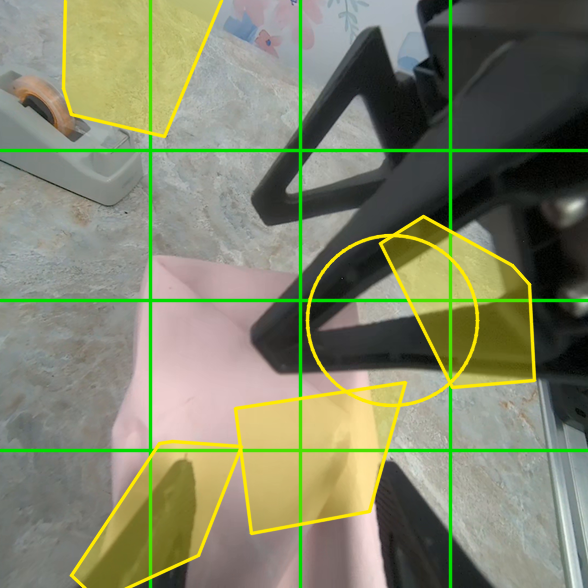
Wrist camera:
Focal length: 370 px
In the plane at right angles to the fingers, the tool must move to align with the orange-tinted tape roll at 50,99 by 0.174 meters to the left and 0.072 meters up.
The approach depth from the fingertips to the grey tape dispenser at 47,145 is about 0.227 meters.
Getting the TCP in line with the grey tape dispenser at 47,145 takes 0.180 meters to the left and 0.042 meters up.
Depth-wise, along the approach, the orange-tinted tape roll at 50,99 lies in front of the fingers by 0.237 meters.
